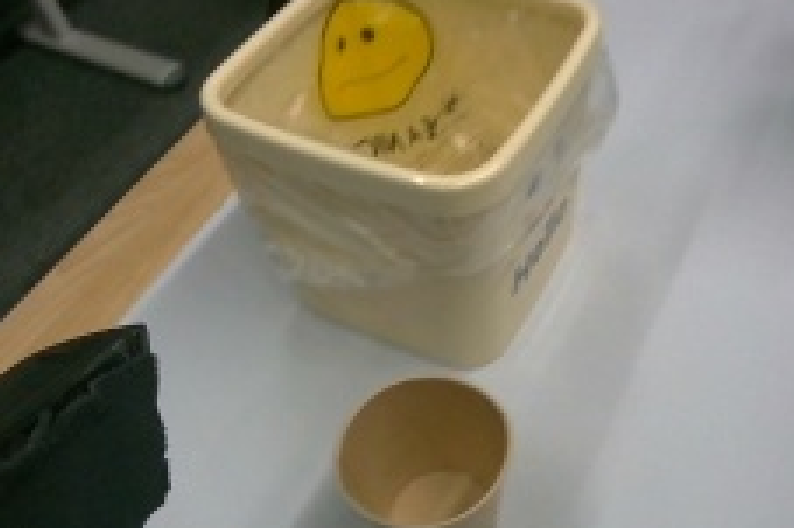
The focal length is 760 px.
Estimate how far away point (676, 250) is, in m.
0.47
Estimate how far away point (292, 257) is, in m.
0.40
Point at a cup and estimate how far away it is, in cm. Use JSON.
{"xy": [421, 473], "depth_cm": 39.3}
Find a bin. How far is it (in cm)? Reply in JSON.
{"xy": [435, 281], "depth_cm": 36.4}
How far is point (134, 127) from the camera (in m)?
1.66
